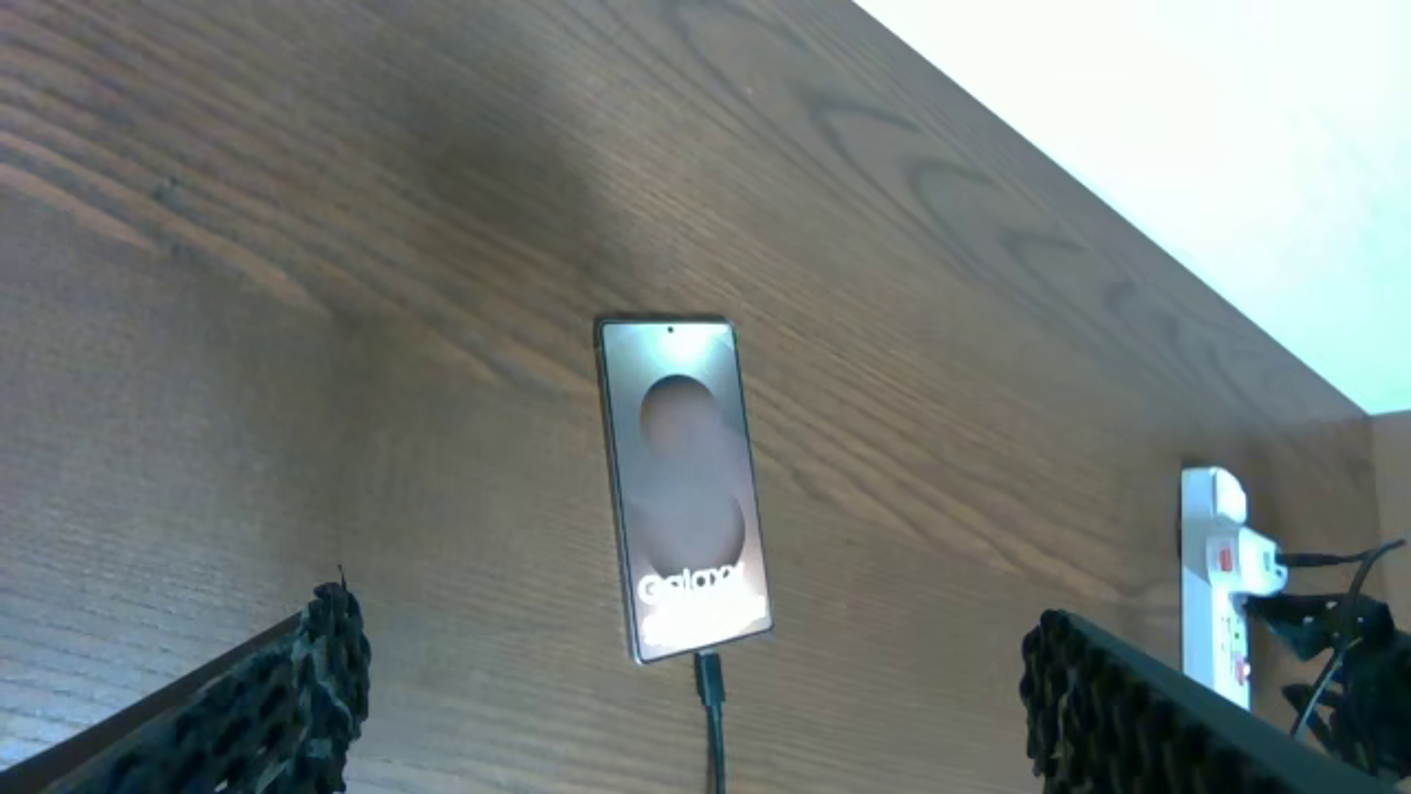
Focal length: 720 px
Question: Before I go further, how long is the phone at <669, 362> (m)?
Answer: My estimate is 0.163 m.

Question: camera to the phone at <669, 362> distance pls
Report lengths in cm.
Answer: I'd estimate 36.0 cm.

